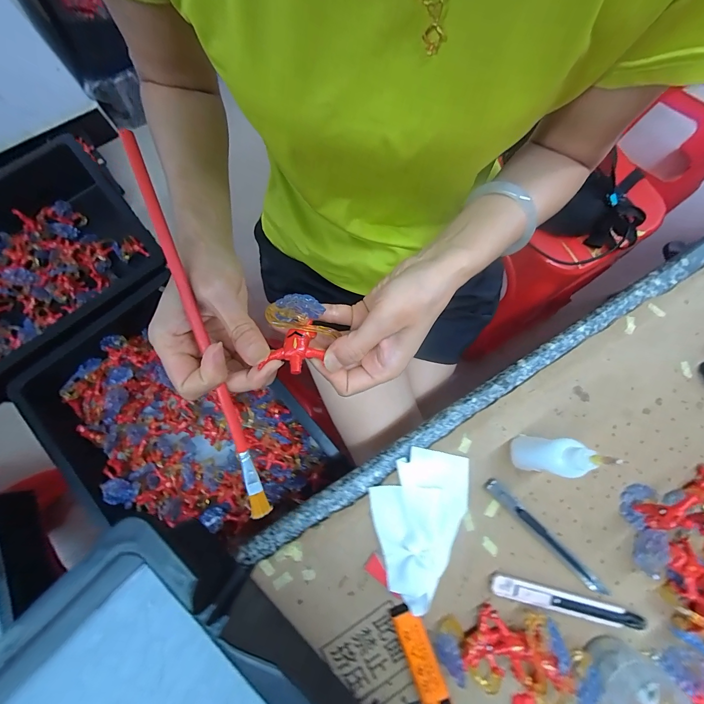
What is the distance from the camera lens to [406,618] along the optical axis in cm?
26.2

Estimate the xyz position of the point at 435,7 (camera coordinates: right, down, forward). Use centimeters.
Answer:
(4.3, -17.8, 16.7)

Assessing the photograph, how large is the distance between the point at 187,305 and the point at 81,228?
24.47 inches

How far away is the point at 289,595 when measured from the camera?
0.275 m

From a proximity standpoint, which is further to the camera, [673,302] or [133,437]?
[133,437]

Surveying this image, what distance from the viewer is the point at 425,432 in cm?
31.5

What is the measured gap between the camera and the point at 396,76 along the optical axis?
19.7 cm

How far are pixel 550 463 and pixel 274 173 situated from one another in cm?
41.3

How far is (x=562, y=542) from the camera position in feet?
0.945

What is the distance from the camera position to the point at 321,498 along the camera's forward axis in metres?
0.302

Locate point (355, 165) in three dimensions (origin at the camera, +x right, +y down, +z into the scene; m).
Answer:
(0.003, -0.148, 0.256)

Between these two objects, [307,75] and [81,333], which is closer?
[307,75]

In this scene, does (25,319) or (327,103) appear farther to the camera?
(25,319)

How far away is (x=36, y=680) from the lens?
0.811ft

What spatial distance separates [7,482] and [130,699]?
127.6 centimetres

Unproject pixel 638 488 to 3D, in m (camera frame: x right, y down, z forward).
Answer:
(0.264, 0.126, 0.297)

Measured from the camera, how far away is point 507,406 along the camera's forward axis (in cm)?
30.9

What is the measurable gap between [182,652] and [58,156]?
0.868 metres

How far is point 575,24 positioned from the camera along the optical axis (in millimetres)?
163

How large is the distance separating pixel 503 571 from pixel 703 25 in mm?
389

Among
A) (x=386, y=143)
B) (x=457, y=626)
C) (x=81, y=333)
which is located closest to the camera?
(x=386, y=143)

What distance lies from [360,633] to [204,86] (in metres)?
0.526

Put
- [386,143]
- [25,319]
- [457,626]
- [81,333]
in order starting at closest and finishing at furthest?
[386,143], [457,626], [81,333], [25,319]
